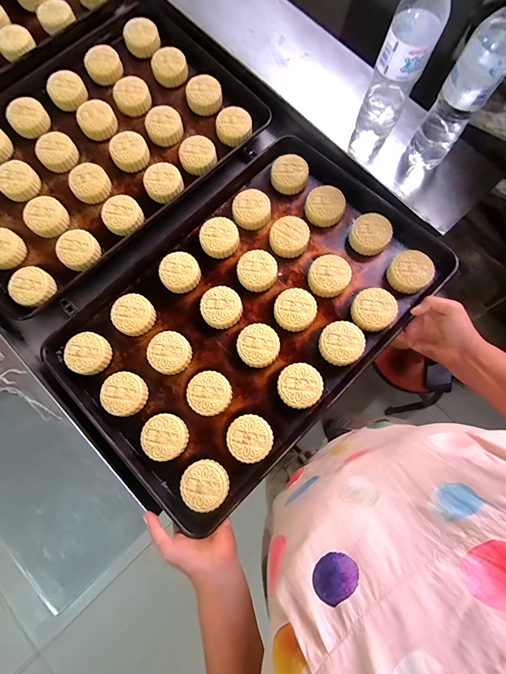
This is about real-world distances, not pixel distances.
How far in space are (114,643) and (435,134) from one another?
1944 millimetres

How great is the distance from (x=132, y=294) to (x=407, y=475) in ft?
1.513

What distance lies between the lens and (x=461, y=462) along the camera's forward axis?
0.254m

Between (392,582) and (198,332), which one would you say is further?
(198,332)

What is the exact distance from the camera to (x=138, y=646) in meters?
1.281

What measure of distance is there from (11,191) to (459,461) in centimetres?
77.1

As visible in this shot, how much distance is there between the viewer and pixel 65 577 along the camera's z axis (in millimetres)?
428

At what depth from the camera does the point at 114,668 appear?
1.215 meters

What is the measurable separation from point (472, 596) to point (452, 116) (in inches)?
22.22

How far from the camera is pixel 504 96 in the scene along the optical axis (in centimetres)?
62.3

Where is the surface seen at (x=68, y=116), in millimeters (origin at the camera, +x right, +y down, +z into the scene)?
(-358, -428, 613)

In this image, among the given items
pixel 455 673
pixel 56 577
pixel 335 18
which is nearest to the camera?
pixel 455 673

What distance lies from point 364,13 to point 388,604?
4.919 feet

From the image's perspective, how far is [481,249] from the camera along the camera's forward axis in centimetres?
80.7

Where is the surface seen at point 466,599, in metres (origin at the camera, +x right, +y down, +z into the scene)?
(0.125, 0.155, 0.182)

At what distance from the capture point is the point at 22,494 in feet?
1.492

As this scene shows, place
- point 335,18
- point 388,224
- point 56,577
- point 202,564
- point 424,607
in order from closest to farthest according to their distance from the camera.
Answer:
1. point 424,607
2. point 202,564
3. point 56,577
4. point 388,224
5. point 335,18

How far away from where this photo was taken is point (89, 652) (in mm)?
1200

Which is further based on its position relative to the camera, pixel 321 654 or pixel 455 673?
pixel 321 654

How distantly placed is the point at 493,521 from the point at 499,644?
70 millimetres

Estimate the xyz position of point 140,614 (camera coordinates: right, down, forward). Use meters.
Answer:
(-0.490, 1.216, 1.335)

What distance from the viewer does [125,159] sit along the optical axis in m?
0.581

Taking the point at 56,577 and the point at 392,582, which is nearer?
the point at 392,582
